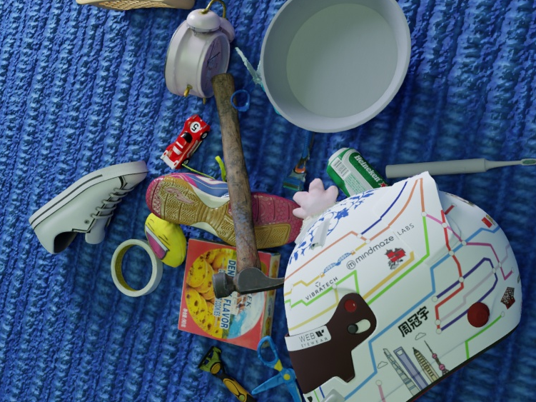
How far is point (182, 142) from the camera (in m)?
1.034
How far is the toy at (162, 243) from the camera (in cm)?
103.0
